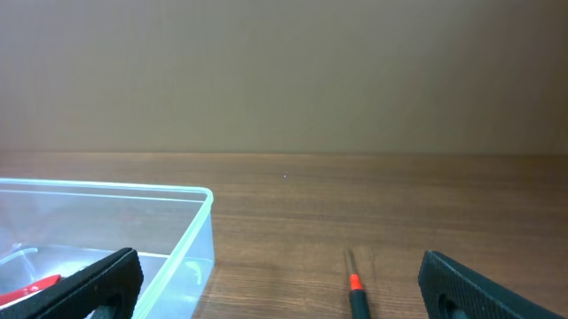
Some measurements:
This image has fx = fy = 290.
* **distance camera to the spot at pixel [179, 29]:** 56.4cm
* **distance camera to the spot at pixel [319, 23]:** 53.3cm
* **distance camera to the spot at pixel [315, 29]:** 53.8cm
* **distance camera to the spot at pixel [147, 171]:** 59.2cm
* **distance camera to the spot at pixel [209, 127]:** 64.7cm
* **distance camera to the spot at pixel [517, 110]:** 56.2cm
